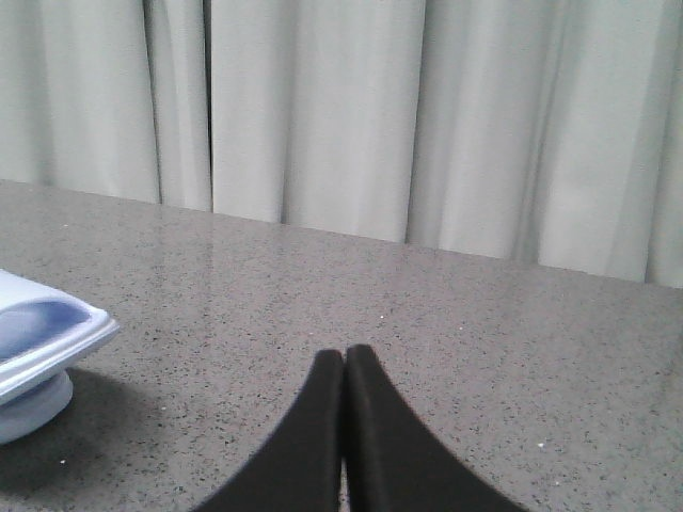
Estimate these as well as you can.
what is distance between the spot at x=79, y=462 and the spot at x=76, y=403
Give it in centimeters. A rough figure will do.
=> 5 cm.
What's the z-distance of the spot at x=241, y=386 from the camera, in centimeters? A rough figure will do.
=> 37 cm.
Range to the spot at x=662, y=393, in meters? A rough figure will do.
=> 0.42 m.
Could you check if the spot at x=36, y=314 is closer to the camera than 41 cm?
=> Yep.
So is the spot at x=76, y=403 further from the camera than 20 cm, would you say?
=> Yep.
